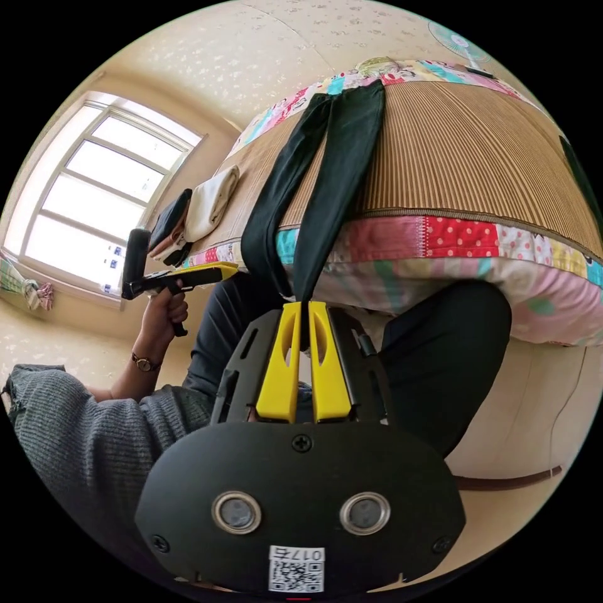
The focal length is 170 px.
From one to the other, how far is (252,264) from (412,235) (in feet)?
1.30

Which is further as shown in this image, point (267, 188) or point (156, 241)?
point (156, 241)

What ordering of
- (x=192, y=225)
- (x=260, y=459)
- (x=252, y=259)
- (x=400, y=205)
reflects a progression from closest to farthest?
(x=260, y=459), (x=400, y=205), (x=252, y=259), (x=192, y=225)

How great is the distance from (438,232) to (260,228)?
0.39 meters

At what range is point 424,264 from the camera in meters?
0.23

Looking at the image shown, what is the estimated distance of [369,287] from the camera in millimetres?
379

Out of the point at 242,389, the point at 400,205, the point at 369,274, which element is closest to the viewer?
the point at 242,389

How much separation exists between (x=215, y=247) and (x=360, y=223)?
21.44 inches

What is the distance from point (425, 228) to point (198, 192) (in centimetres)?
109.6

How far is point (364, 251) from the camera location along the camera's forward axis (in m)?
0.29

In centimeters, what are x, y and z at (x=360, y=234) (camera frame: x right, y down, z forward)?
(10.2, -12.6, 28.0)

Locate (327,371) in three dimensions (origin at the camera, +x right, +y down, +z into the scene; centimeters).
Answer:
(1.1, 2.8, 7.3)

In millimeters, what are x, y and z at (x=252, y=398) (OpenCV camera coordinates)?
(-19, 36, 62)

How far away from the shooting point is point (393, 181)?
24.8 centimetres

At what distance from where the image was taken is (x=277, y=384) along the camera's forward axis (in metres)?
0.07

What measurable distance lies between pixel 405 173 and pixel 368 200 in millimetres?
101

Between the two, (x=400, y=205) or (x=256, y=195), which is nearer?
(x=400, y=205)

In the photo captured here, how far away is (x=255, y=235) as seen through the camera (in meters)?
0.43

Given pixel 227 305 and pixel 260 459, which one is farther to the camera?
pixel 227 305

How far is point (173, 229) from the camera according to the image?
71.0 cm

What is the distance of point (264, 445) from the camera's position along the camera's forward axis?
0.04m

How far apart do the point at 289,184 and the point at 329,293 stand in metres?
0.32

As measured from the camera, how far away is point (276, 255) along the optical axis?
1.346 ft
